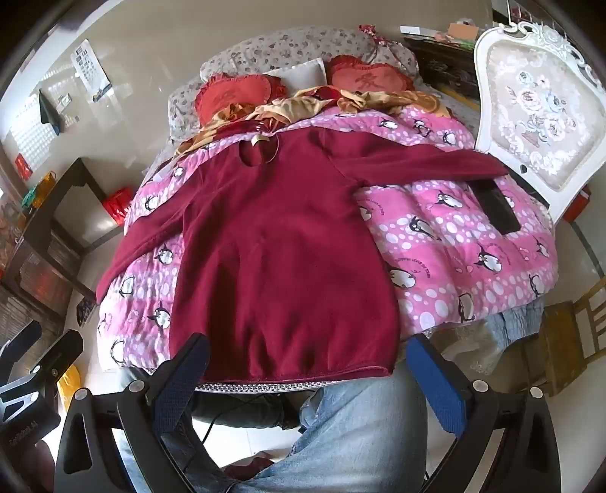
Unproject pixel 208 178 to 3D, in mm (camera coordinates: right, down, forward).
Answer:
(-231, -217, 498)

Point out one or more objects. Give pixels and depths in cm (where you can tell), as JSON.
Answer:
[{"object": "quilt", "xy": [454, 242], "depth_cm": 33.2}, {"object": "white ornate chair", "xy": [537, 113]}]

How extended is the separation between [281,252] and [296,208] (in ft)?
0.309

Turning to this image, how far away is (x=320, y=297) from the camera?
30.5 centimetres

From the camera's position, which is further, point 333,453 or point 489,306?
point 489,306

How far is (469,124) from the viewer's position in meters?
0.601

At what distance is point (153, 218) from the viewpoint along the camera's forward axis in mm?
466

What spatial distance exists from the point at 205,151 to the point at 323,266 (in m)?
0.493

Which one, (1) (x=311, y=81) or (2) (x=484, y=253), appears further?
(1) (x=311, y=81)

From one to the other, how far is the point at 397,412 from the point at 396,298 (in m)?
0.141

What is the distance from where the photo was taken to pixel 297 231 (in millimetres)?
379

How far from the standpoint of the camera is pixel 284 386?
26.4 centimetres

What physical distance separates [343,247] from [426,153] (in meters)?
0.303

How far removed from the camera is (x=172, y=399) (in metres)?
0.071

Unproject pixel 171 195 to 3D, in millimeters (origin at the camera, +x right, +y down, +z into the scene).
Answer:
(-351, -192, 518)

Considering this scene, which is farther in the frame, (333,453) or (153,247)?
(153,247)

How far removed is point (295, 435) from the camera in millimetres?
656

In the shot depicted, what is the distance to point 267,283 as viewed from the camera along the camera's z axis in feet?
1.099
